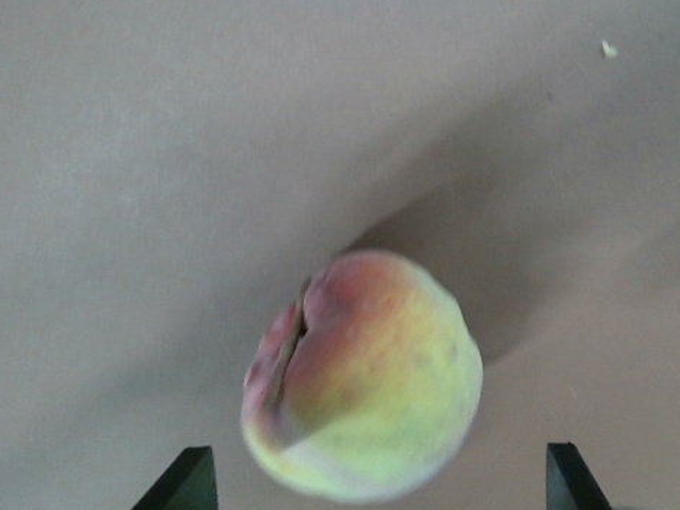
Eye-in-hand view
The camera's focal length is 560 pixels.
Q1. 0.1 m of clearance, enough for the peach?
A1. yes

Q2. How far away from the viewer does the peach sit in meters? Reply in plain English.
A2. Maybe 0.160 m.

